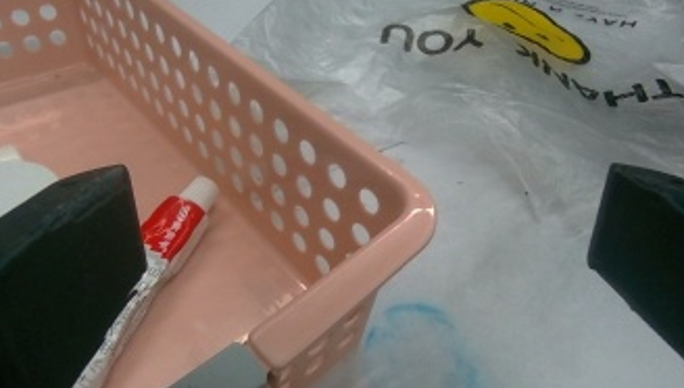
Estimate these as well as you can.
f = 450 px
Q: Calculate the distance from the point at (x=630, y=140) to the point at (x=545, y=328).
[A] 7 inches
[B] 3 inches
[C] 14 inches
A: [A] 7 inches
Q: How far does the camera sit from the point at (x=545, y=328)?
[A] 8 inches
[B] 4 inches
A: [A] 8 inches
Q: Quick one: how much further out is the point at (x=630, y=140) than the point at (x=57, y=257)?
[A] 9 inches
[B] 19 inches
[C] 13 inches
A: [A] 9 inches
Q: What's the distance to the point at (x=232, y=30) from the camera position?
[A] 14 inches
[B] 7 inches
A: [A] 14 inches
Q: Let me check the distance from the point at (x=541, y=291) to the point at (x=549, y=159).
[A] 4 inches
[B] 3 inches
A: [A] 4 inches
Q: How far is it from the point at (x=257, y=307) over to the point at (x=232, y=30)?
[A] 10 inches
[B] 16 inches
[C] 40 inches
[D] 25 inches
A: [A] 10 inches
